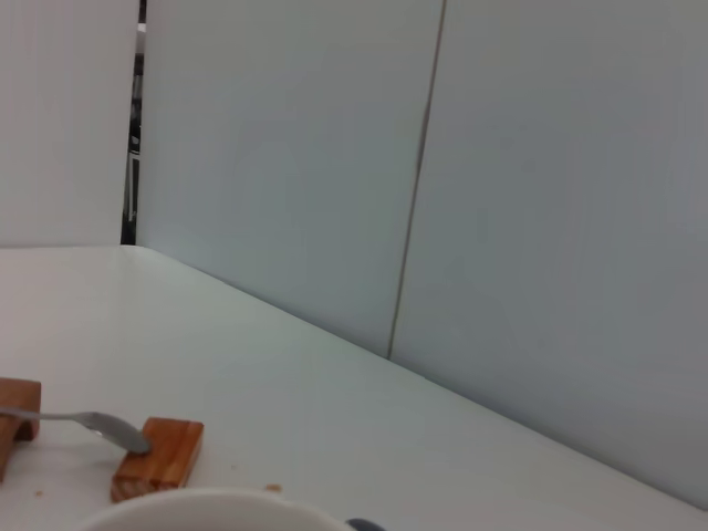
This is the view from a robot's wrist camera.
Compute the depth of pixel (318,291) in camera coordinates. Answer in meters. Approximately 0.616 m
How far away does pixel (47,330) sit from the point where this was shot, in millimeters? Approximately 509 mm
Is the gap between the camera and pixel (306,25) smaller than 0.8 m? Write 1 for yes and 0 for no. 1
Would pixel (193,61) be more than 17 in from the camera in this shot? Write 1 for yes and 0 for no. 1
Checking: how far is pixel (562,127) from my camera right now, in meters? Approximately 0.439 m
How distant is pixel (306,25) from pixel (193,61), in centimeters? Approximately 17.9 cm
